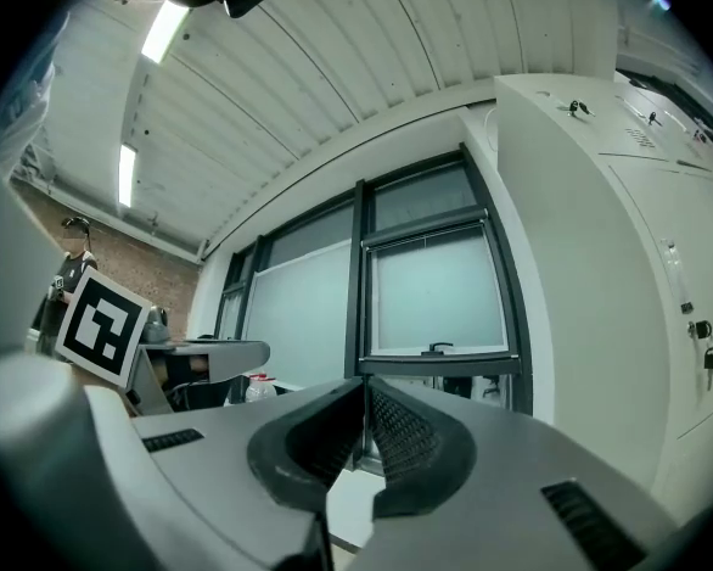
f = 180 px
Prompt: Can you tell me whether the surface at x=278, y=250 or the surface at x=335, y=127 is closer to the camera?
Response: the surface at x=335, y=127

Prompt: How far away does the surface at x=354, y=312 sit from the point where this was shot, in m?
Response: 1.11 m

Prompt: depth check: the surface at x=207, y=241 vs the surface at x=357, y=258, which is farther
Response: the surface at x=207, y=241

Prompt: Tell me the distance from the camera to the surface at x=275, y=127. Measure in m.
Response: 1.32 m

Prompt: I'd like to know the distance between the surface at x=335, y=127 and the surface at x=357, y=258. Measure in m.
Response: 1.26 m

